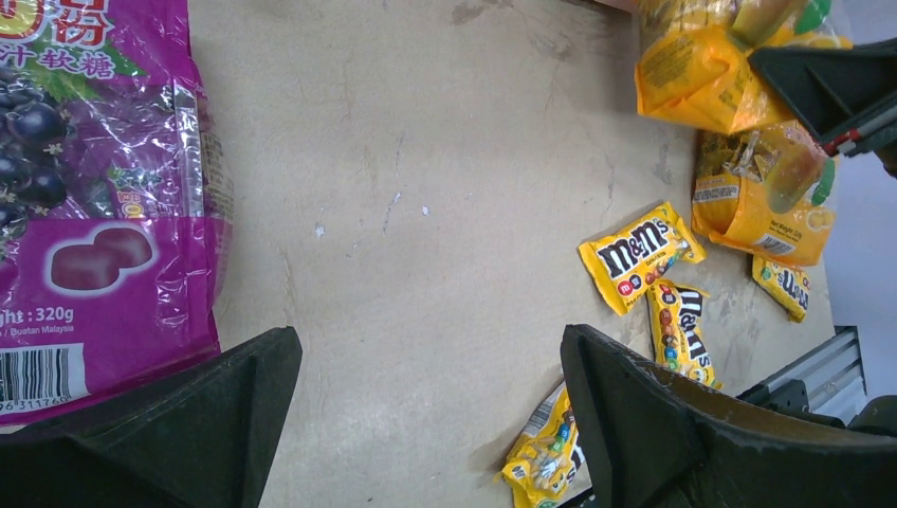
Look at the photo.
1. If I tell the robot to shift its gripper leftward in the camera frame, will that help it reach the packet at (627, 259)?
No
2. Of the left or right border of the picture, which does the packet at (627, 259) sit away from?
Left
